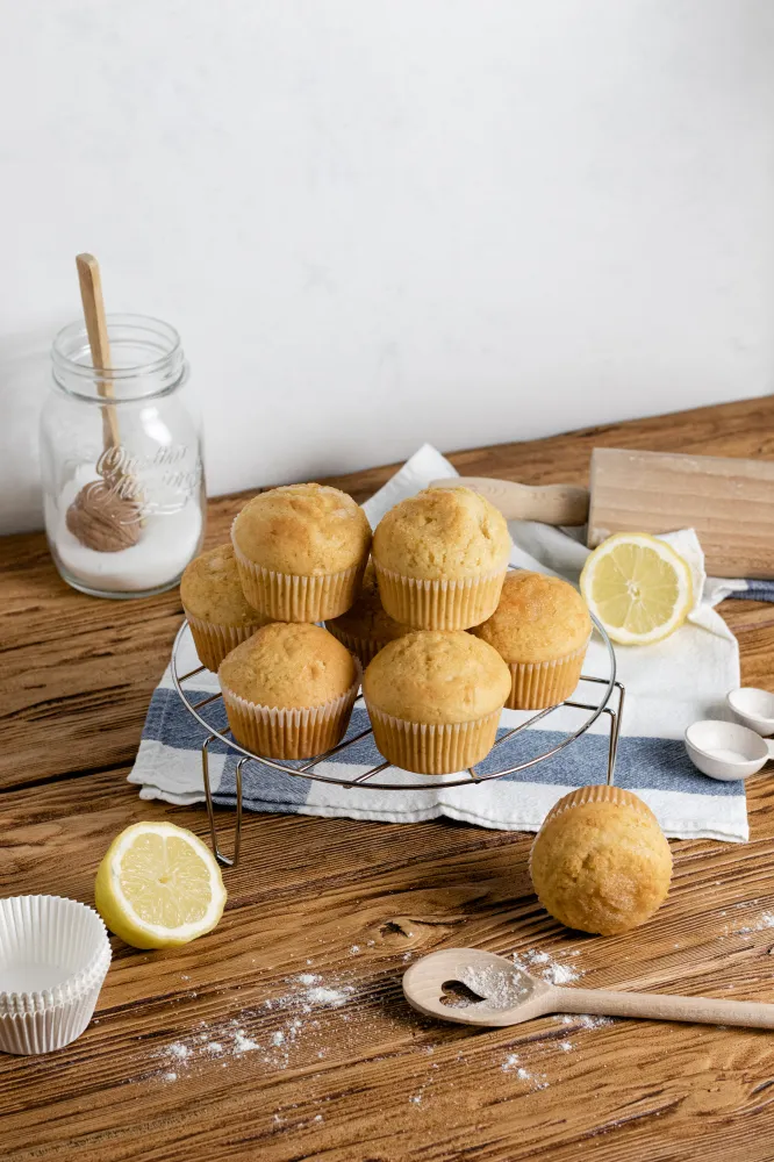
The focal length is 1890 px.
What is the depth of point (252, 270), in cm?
115.6
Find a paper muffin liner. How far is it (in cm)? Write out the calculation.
Location: (289, 725)
Endpoints: (231, 729), (349, 721)
Size in pixels = √((349 − 231)² + (729 − 721)²) = 118 px
Actual size ≈ 5.6 cm
Depth = focal length × actual size ÷ size in pixels = 1890 × 5.6 ÷ 118 = 89.7 cm
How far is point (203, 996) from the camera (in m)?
0.883
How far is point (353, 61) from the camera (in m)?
1.106
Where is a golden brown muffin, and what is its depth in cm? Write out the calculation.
Location: (601, 861)
Endpoints: (592, 787), (610, 934)
Size in pixels = √((610 − 592)² + (934 − 787)²) = 148 px
Actual size ≈ 7.0 cm
Depth = focal length × actual size ÷ size in pixels = 1890 × 7.0 ÷ 148 = 89.4 cm
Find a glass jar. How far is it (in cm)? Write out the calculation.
Location: (122, 461)
Endpoints: (117, 315), (124, 596)
Size in pixels = √((124 − 117)² + (596 − 315)²) = 281 px
Actual size ≈ 16.7 cm
Depth = focal length × actual size ÷ size in pixels = 1890 × 16.7 ÷ 281 = 112.3 cm
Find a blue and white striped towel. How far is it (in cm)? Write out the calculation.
Location: (534, 789)
Endpoints: (134, 766), (738, 682)
Size in pixels = √((738 − 134)² + (766 − 682)²) = 610 px
Actual size ≈ 32.6 cm
Depth = focal length × actual size ÷ size in pixels = 1890 × 32.6 ÷ 610 = 101.0 cm
